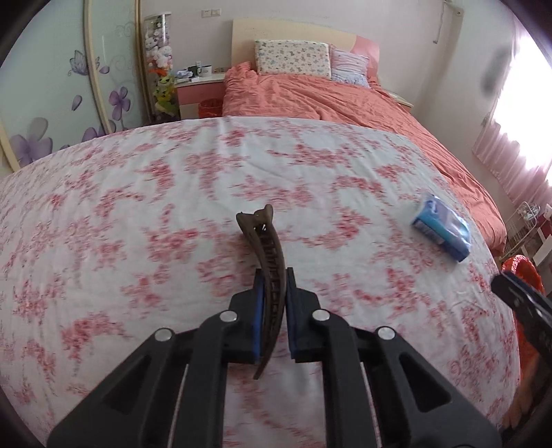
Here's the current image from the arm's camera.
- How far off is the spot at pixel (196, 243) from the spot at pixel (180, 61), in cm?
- 212.7cm
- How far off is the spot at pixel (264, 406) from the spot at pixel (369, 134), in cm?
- 35.7cm
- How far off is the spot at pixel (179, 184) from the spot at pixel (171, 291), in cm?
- 10.4cm
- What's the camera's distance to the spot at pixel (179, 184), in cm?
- 18.1cm
